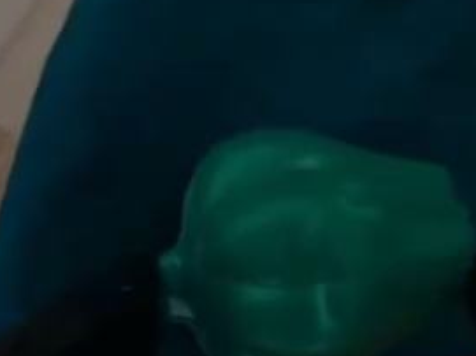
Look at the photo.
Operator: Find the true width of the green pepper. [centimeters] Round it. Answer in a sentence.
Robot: Edge to edge, the green pepper spans 5 cm.
